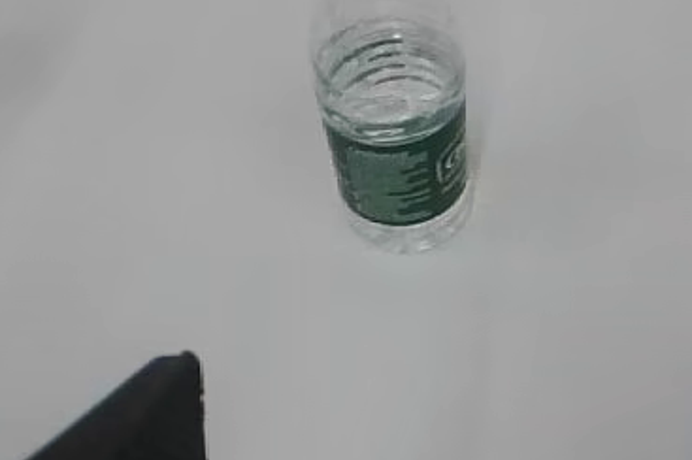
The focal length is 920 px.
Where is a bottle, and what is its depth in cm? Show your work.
Pixel: (391, 72)
Edge pixels: (314, 65), (462, 51)
Apparent span = sqrt((462 - 314)^2 + (65 - 51)^2) = 149 px
Real span: about 5.8 cm
Depth = focal length * real span / apparent span = 920 * 5.8 / 149 = 35.8 cm
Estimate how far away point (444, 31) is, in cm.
35.5
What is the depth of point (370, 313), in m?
0.399
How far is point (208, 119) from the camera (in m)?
0.477
